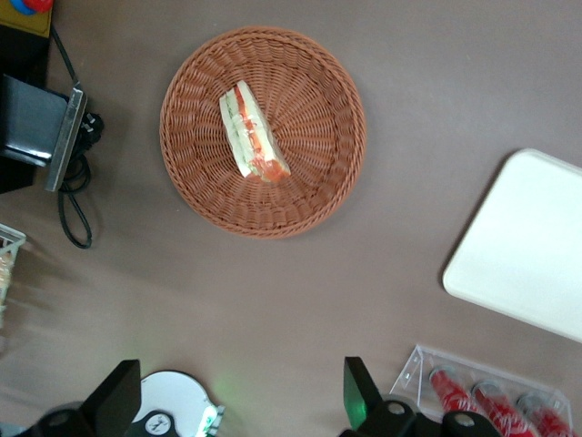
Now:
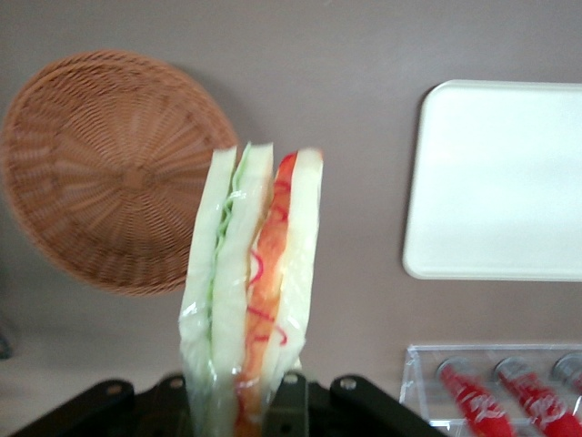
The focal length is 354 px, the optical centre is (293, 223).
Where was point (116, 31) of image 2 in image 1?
[297, 16]
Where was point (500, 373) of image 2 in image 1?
[478, 390]
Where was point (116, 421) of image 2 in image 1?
on the gripper
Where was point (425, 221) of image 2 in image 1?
[470, 250]
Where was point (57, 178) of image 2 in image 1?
[199, 114]
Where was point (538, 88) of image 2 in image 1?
out of view
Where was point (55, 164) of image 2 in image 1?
[203, 102]
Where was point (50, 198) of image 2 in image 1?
[188, 128]
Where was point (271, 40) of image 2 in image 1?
[413, 69]
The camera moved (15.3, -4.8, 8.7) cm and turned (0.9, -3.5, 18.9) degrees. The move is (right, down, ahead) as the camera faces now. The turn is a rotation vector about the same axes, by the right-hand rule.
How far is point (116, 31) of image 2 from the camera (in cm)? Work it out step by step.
Match in image 1: (297, 16)
Lens distortion: small
Without the rotation = (297, 16) rotated by (-0.9, 3.5, -18.9) degrees = (252, 30)
Disparity in x = 252 - 116 = 136 px
Pixels from centre = 252 - 293 = -41 px
Depth = (focal length * move right - pixels from centre * move ahead) / disparity = (354 * 15.3 - (-41) * 8.7) / 136 = (5416.2 - (-356.7)) / 136 = 5772.9 / 136 = 42.4 cm
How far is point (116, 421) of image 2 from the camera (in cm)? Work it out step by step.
Match in image 1: it moves with the camera, so can't triangulate
Estimated depth ~ 9.5 cm
